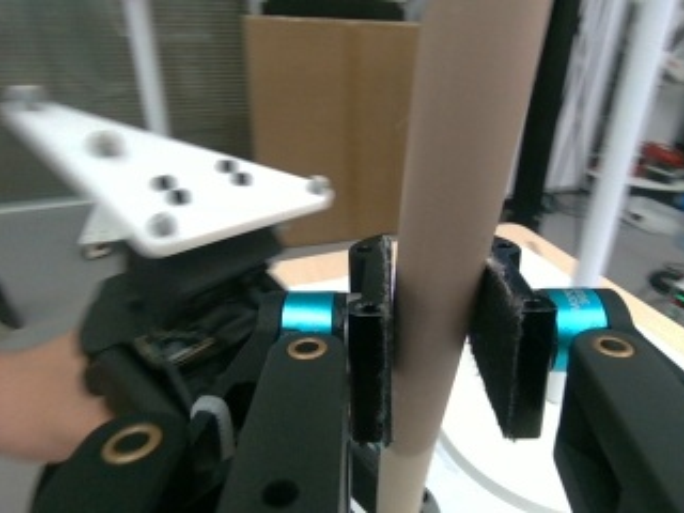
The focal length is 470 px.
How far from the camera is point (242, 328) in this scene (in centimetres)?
17.5

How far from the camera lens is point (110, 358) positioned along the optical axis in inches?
6.30

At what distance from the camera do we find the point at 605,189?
282mm

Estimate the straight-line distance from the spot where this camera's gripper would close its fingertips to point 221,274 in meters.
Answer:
0.08

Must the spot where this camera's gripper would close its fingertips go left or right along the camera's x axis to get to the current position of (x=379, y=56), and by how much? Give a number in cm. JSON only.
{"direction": "right", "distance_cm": 11.7}

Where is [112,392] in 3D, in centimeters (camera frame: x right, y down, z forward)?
(-7.5, 4.4, 15.8)

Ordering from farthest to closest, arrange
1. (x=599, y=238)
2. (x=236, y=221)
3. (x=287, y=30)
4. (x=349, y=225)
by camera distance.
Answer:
(x=349, y=225), (x=287, y=30), (x=599, y=238), (x=236, y=221)

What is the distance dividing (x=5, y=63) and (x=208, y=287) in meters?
2.77

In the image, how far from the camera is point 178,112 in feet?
7.96

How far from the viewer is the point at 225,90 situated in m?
2.43

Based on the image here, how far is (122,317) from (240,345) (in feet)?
0.14

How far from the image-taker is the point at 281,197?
0.16 m

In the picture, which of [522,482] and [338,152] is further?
[338,152]

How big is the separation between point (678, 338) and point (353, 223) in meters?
1.50

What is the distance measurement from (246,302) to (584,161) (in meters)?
2.78

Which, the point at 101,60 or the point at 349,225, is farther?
the point at 101,60

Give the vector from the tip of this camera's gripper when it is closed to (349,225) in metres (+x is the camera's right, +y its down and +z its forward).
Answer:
(0.017, -0.134, 1.804)

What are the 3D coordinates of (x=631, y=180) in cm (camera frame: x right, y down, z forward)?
(160.7, -42.2, 243.6)

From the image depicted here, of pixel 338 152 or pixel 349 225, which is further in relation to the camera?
pixel 349 225

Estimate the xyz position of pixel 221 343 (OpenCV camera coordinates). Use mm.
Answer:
(-42, 31, 169)

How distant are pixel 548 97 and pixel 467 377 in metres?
1.15

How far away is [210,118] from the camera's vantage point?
97.48 inches

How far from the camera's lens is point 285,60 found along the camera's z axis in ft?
5.07

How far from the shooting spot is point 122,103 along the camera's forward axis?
2.49 m

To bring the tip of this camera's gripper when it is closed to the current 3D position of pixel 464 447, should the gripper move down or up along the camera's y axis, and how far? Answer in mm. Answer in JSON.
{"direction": "down", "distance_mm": 134}

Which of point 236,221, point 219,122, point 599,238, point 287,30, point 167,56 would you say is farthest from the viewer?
point 219,122

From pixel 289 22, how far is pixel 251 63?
177 millimetres
